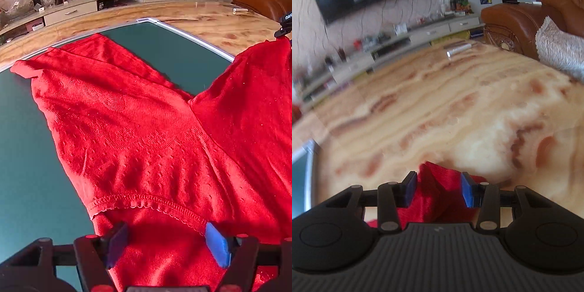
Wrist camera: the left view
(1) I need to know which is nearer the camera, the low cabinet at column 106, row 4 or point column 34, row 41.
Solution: That would be point column 34, row 41.
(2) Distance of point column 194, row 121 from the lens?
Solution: 8.9 inches, roughly.
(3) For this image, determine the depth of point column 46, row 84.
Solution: Roughly 11.2 inches from the viewpoint.
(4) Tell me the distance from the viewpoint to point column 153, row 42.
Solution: It's roughly 16.9 inches from the lens.
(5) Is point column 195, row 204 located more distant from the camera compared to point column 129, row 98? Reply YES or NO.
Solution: NO
